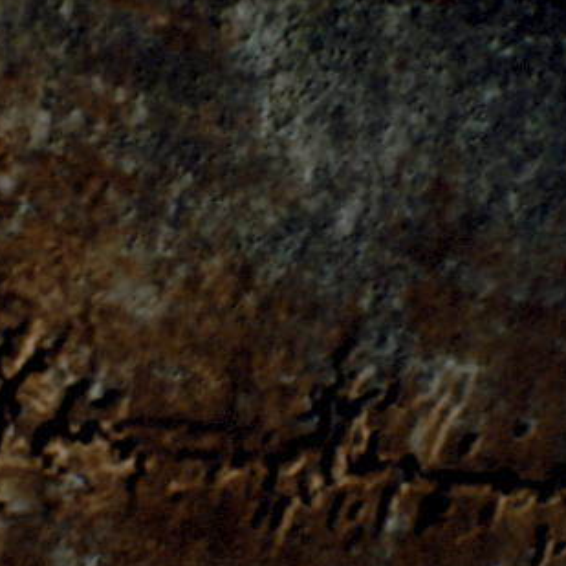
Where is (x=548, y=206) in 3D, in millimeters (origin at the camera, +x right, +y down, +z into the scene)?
(185, -58, 457)

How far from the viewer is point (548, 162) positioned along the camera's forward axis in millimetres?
449

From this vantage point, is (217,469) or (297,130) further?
(217,469)

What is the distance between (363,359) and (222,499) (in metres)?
0.14

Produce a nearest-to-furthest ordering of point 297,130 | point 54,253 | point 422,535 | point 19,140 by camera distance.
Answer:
point 19,140 < point 54,253 < point 297,130 < point 422,535

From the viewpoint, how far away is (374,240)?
41cm

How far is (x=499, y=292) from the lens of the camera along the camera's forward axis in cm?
46

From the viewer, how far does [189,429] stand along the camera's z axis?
15.6 inches

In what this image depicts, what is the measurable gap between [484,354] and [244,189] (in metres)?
0.22

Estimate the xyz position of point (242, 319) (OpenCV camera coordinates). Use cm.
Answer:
(-3, 2, 39)

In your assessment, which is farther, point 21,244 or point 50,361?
point 50,361

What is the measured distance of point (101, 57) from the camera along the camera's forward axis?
0.32 m

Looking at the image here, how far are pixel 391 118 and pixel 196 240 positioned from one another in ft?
0.50

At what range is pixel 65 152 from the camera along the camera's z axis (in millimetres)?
328

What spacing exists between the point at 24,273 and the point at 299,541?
270mm

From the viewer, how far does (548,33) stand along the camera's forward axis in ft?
1.40

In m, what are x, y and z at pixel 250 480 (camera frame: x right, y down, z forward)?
(-0.03, 0.13, 0.42)

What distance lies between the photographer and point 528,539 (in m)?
0.52

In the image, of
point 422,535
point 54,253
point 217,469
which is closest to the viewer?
point 54,253

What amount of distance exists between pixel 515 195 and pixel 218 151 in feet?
0.72

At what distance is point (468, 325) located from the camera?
1.49ft

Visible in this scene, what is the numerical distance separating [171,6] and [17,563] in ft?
1.19

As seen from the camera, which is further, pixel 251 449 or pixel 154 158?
pixel 251 449
